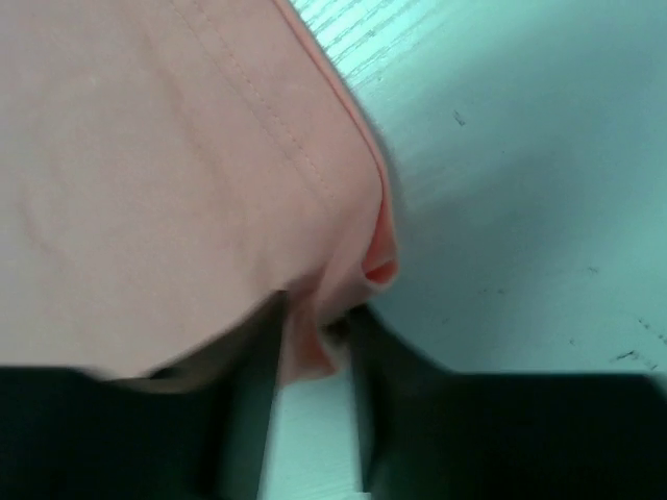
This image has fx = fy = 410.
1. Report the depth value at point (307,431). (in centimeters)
Approx. 17.7 cm
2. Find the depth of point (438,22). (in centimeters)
Approx. 11.1 cm
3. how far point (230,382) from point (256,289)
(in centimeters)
Approx. 8.3 cm
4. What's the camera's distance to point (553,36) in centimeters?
Approx. 10.8 cm
